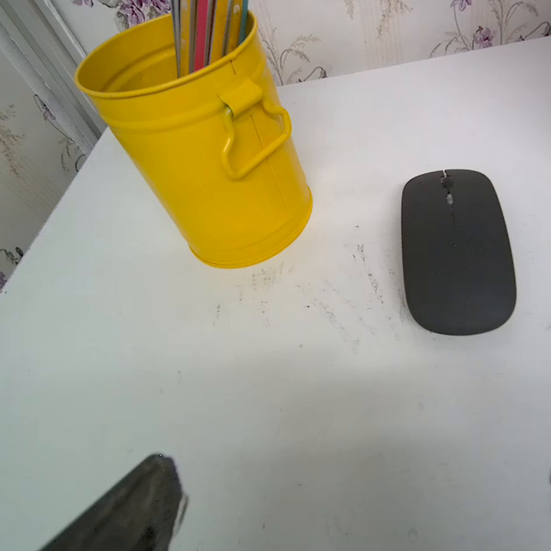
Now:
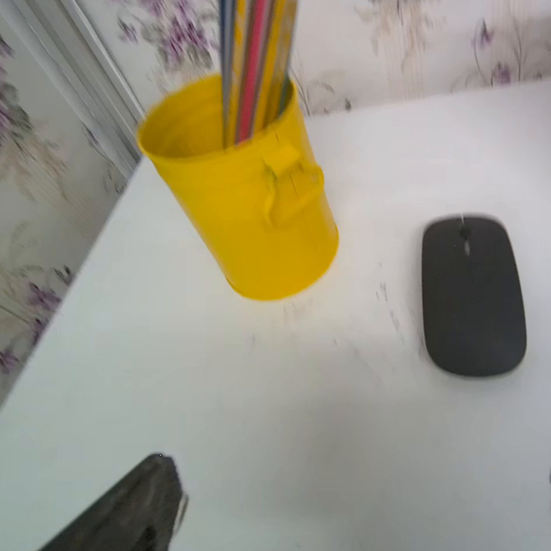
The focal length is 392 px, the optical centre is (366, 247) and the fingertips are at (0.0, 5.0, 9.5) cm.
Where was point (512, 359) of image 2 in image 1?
[501, 314]
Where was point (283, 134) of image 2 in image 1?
[241, 67]
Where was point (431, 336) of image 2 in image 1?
[412, 295]
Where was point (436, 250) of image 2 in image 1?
[417, 205]
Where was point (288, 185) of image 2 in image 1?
[249, 126]
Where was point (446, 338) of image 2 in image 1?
[429, 295]
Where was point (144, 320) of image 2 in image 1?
[97, 294]
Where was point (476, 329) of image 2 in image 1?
[462, 284]
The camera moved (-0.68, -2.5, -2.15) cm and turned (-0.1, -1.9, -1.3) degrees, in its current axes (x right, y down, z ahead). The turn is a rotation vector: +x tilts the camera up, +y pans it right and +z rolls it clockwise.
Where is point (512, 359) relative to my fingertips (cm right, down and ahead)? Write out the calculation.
Same point in image 1: (501, 314)
Lens distortion: small
With the camera's turn undone = (501, 314) rotated by (0.1, 1.9, 1.3) degrees = (514, 317)
Shift in y = 317 - 359 = -42 px
Pixels from centre = 317 - 247 = 70 px
Depth = (focal length * move down - pixels from centre * move ahead) / shift = (392 * (-2.5) - 70 * (-2.15)) / (-42) = (-980 - (-150.5)) / (-42) = -829.5 / (-42) = 19.8 cm
Right of the camera ~ 7.4 cm
Down from the camera ~ 5.3 cm
Offset = (right, down, depth) - fingertips = (7.4, 5.3, 19.8) - (0.0, 5.0, 9.5) = (7.4, 0.3, 10.3) cm
Is that point where the fingertips would close? no
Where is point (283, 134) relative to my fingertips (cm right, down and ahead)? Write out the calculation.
Same point in image 1: (241, 67)
Lens distortion: small
With the camera's turn undone = (241, 67) rotated by (0.1, 1.9, 1.3) degrees = (259, 65)
Shift in y = 65 - 134 = -69 px
Pixels from centre = 65 - 247 = -182 px
Depth = (focal length * move down - pixels from centre * move ahead) / shift = (392 * (-2.5) - (-182) * (-2.15)) / (-69) = (-980 - 391.3) / (-69) = -1371.3 / (-69) = 19.9 cm
Right of the camera ~ -4.3 cm
Down from the camera ~ -5.4 cm
Offset = (right, down, depth) - fingertips = (-4.3, -5.4, 19.9) - (0.0, 5.0, 9.5) = (-4.3, -10.4, 10.4) cm
Is that point where the fingertips would close? no
